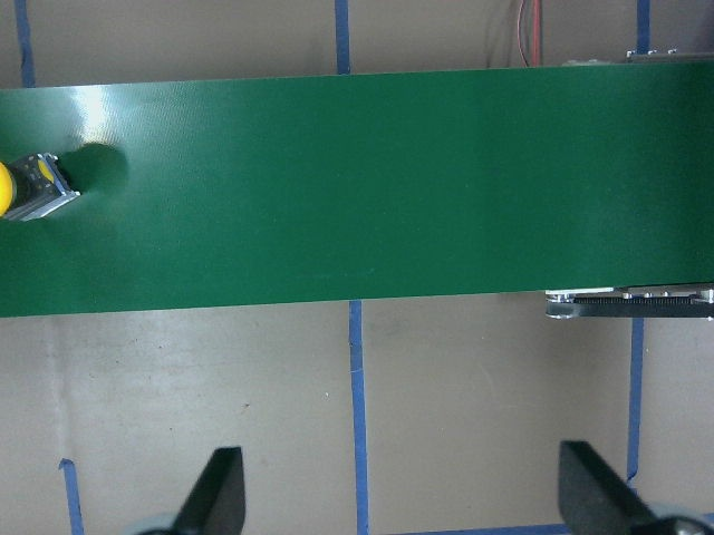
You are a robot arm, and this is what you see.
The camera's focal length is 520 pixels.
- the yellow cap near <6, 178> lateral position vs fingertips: Left: 21 cm
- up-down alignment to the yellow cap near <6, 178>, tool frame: Up: 9 cm
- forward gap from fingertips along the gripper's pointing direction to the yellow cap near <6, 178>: 14 cm
